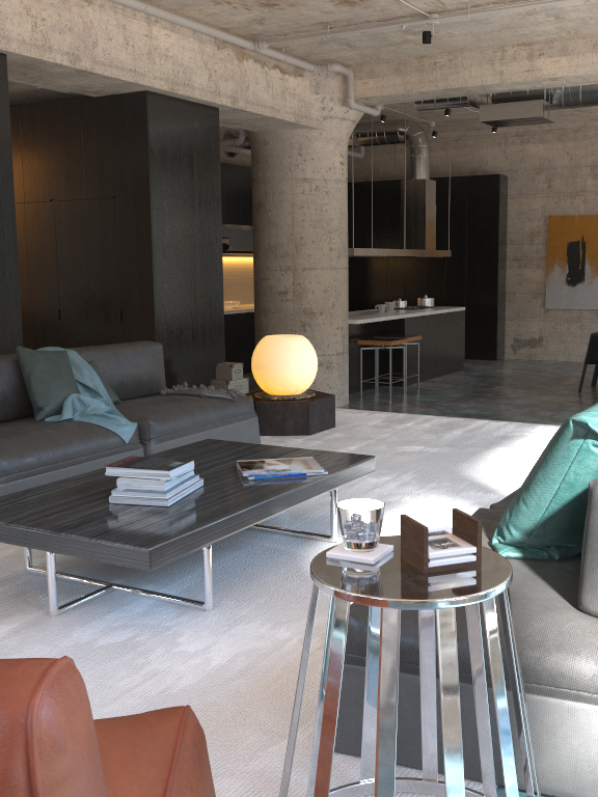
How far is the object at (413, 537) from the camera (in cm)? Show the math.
Opposite edges: (327, 552), (481, 540)
Actual size: about 28.3 cm
Size in pixels = sqrt((481 - 327)^2 + (552 - 540)^2) = 154 px
Focal length: about 920 px
Distance from the camera = focal length * actual size / size in pixels = 920 * 28.3 / 154 = 169.1 cm
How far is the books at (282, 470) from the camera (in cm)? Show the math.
Opposite edges: (240, 472), (325, 468)
Actual size: about 34.1 cm
Size in pixels = sqrt((325 - 240)^2 + (472 - 468)^2) = 85 px
Distance from the camera = focal length * actual size / size in pixels = 920 * 34.1 / 85 = 369.1 cm
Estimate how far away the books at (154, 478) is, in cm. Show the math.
Opposite edges: (106, 475), (198, 475)
Actual size: about 33.4 cm
Size in pixels = 198 - 106 = 92 px
Distance from the camera = focal length * actual size / size in pixels = 920 * 33.4 / 92 = 334.0 cm
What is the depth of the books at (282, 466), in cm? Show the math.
Opposite edges: (237, 469), (321, 465)
Actual size: about 33.7 cm
Size in pixels = sqrt((321 - 237)^2 + (469 - 465)^2) = 84 px
Distance from the camera = focal length * actual size / size in pixels = 920 * 33.7 / 84 = 369.1 cm
